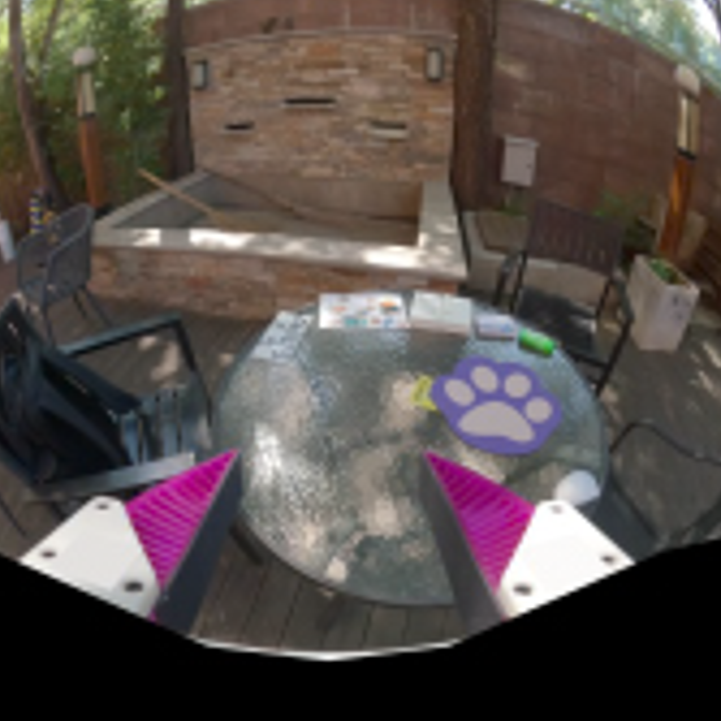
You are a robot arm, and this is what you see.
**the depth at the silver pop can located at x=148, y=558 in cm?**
Not visible.

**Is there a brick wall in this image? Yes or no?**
Yes.

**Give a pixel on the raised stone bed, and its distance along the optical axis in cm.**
x=256, y=248, 185 cm

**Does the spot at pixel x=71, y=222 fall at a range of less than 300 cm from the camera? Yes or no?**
Yes.

